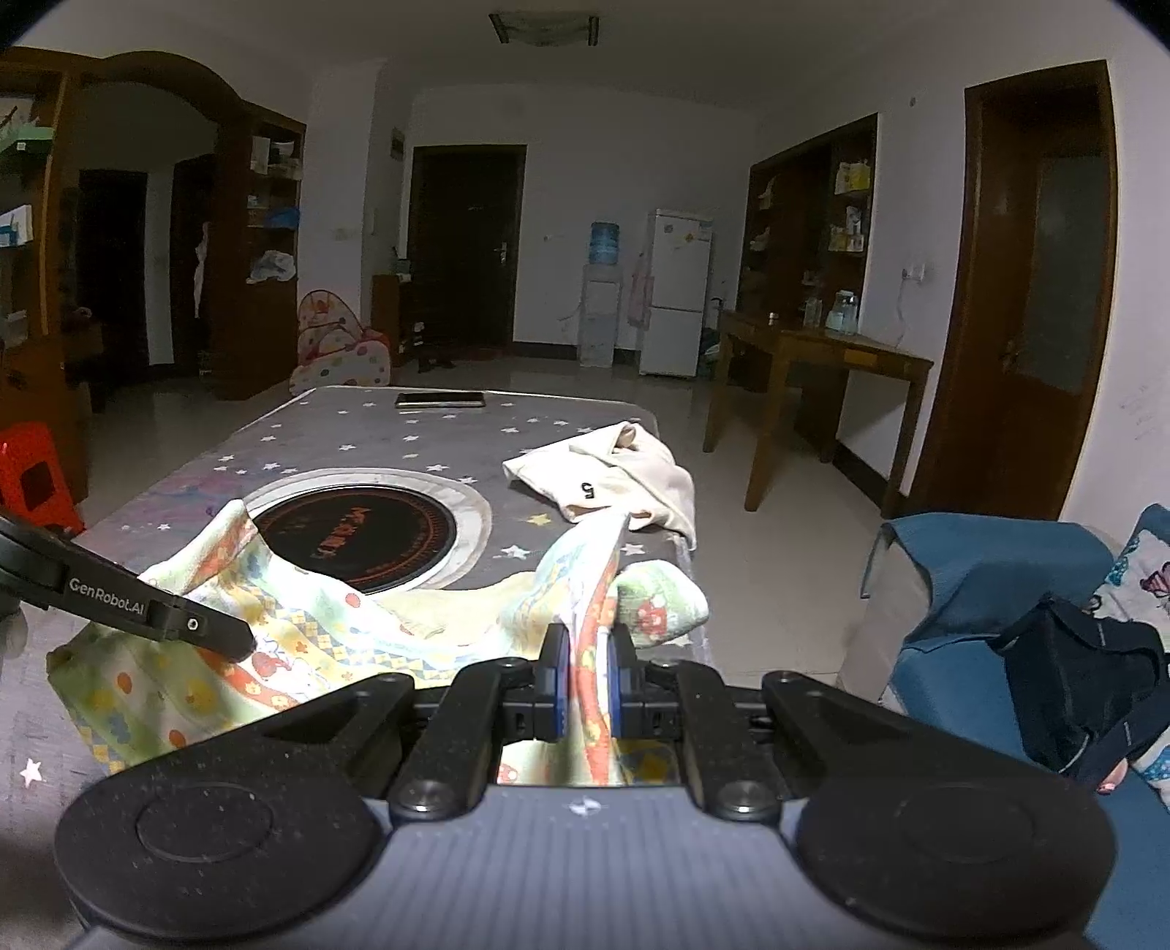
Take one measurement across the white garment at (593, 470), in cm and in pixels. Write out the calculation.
True size: about 21.3 cm
Opposite edges: (524, 454), (693, 493)
Size in pixels = sqrt((693 - 524)^2 + (493 - 454)^2) = 173 px
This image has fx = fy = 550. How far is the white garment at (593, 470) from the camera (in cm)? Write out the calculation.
Distance = focal length * true size / size in pixels = 550 * 21.3 / 173 = 67.7 cm
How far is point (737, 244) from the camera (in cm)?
444.6
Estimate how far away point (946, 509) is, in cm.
205.3
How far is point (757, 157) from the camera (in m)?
4.054
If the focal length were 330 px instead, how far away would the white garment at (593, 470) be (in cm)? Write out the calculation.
Distance = focal length * true size / size in pixels = 330 * 21.3 / 173 = 40.6 cm
